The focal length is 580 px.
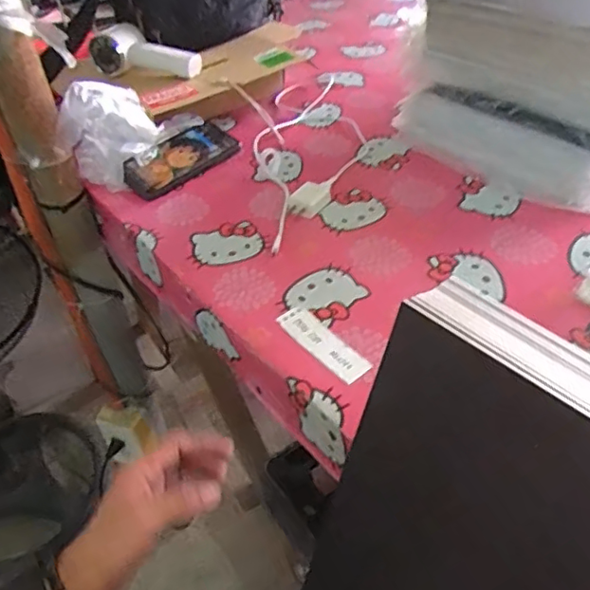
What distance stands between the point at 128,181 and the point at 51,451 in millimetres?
940

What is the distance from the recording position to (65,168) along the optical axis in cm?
70.7

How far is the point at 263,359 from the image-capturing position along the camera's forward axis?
1.783 ft

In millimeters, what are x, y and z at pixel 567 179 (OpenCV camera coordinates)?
(305, -129, 653)

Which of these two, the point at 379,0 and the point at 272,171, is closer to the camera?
the point at 272,171

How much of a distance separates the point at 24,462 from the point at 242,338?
1112mm

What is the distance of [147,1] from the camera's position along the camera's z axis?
794 mm

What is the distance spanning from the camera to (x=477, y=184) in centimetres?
71.8

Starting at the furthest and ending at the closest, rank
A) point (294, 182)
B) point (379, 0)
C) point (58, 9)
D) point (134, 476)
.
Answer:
point (58, 9)
point (379, 0)
point (294, 182)
point (134, 476)

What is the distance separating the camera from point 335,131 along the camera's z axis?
858mm

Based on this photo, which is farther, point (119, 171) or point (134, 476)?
point (119, 171)

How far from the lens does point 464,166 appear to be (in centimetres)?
73.7

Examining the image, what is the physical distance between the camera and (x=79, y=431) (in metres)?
1.496

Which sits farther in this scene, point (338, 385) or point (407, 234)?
point (407, 234)

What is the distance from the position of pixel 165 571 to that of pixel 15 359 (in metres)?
0.671

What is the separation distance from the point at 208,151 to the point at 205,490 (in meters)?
0.521

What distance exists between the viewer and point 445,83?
75.0cm

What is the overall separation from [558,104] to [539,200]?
0.348 feet

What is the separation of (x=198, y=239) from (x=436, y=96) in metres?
0.366

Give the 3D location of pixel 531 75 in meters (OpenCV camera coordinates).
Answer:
(0.268, -0.249, 0.661)

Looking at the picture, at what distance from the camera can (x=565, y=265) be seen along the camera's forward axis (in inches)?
23.42

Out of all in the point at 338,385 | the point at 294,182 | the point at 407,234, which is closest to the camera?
the point at 338,385

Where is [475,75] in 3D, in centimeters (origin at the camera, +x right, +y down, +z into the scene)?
(22.1, -26.8, 71.3)
